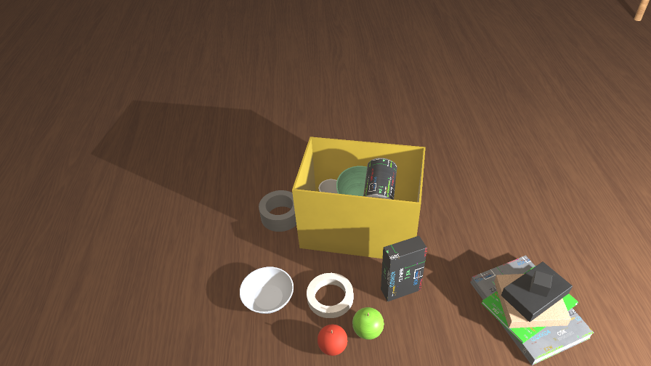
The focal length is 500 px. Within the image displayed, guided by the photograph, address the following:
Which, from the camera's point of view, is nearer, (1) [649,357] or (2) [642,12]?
(1) [649,357]

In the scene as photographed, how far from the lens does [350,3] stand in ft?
7.742

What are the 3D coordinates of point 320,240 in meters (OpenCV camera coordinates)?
(-0.012, 0.149, 1.294)

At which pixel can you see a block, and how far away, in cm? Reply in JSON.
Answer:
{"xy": [540, 283], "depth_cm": 107.2}

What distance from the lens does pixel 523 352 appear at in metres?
1.094

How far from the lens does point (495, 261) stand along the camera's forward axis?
4.186ft

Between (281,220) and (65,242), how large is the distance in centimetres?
60.5

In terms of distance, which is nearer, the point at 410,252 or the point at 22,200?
the point at 410,252

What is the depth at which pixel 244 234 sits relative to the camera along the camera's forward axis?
1375 millimetres

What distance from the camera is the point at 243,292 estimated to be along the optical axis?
1209mm

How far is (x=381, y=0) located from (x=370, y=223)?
1.519 metres

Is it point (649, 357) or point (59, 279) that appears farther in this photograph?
point (59, 279)

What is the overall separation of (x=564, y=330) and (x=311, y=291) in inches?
22.59

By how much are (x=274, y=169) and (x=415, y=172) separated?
46.0 centimetres

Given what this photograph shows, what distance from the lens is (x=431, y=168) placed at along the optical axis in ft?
5.019

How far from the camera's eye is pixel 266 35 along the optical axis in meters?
2.179

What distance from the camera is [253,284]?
4.063ft

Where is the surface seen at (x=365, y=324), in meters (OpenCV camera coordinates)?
(0.087, 0.312, 1.098)

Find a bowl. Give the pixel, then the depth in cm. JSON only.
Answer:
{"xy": [267, 290], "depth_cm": 123.9}
